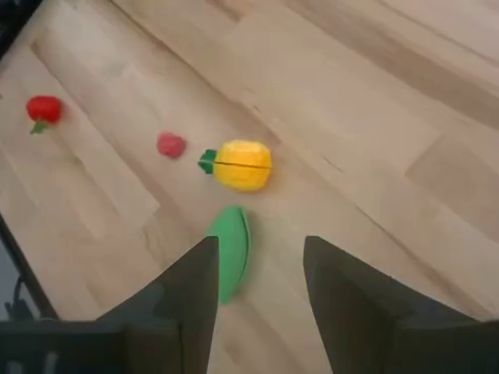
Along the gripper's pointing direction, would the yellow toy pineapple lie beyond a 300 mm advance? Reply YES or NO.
NO
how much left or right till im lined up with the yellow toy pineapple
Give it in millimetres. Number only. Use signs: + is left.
7
